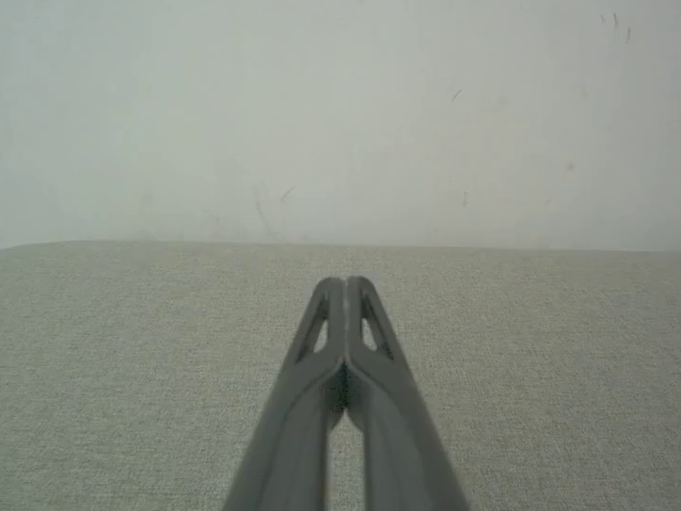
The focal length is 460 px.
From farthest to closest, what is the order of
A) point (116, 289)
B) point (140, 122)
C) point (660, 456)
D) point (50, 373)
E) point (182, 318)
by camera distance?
point (140, 122) > point (116, 289) > point (182, 318) > point (50, 373) > point (660, 456)

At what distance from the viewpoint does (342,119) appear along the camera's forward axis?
0.548m

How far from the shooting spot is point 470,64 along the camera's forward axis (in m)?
0.508

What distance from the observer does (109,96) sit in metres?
0.549

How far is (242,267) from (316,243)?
234mm

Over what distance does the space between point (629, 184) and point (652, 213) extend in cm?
5.8

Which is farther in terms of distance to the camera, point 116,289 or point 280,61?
point 280,61

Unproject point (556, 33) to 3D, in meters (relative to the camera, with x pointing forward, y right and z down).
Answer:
(0.485, 0.234, -0.242)

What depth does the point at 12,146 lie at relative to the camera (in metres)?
0.588

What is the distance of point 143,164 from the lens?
0.592m

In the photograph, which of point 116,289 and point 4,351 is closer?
point 4,351

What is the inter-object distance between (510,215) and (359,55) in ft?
0.917

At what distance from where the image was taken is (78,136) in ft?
1.891

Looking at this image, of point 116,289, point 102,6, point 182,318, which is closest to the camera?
point 182,318

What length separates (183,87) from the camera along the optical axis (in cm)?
53.9

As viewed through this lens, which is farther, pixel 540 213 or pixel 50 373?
pixel 540 213

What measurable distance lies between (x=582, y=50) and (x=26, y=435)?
0.596 m

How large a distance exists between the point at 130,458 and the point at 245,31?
0.440 meters

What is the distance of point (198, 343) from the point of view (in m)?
0.314

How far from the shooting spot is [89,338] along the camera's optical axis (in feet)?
1.067

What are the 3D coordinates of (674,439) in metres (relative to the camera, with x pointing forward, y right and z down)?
(0.231, 0.177, 0.098)

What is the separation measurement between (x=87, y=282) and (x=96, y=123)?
0.265 m

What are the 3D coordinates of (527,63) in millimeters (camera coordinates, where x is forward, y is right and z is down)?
(503, 209, -215)
